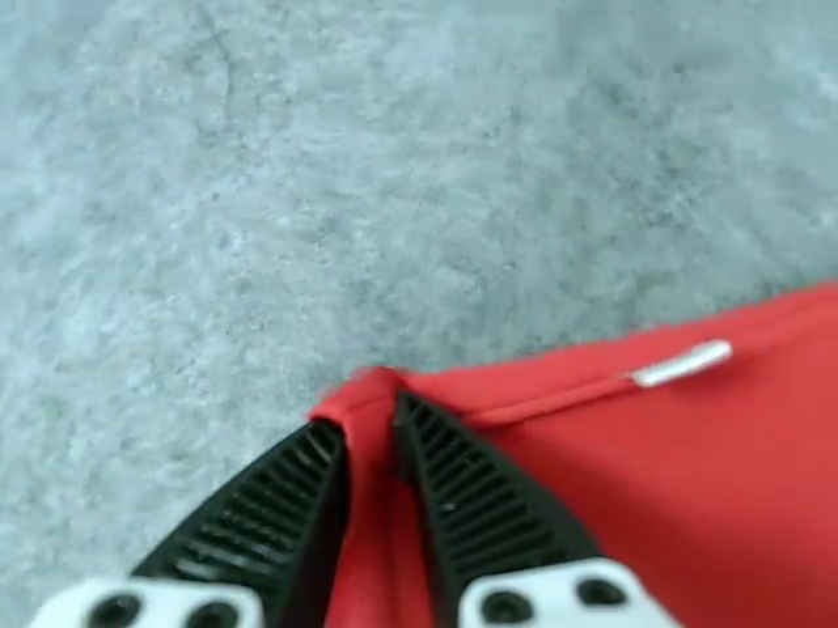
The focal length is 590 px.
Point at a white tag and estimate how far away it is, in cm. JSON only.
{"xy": [682, 363], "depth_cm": 10.0}
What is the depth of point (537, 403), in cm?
10.6
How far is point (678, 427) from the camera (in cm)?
10.2
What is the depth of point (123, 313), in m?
0.127
